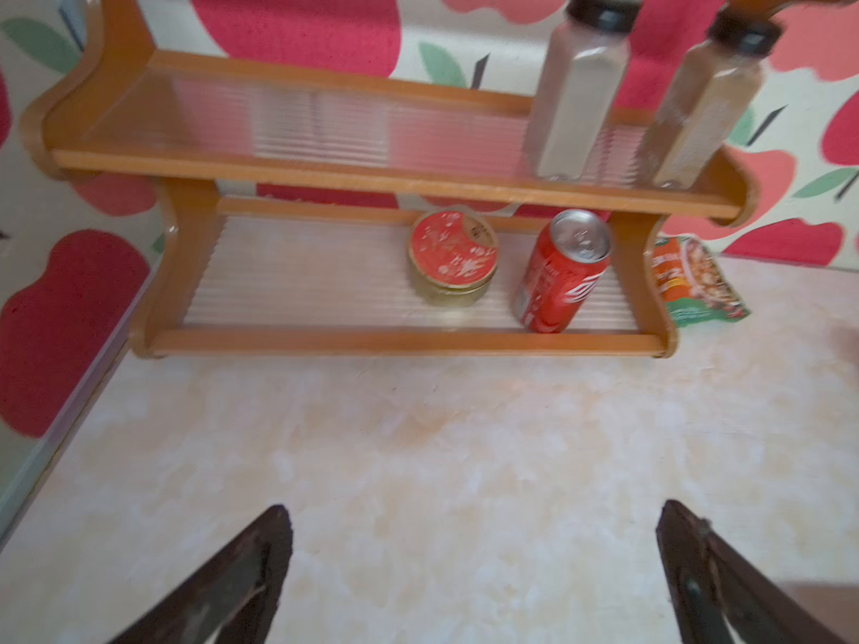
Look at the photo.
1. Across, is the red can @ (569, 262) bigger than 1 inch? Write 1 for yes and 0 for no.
1
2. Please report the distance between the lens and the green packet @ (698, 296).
Somewhere near 16.4 inches.
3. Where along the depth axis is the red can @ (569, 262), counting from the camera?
I'd say 11.4 inches.
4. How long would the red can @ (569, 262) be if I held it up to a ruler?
close to 4.7 inches
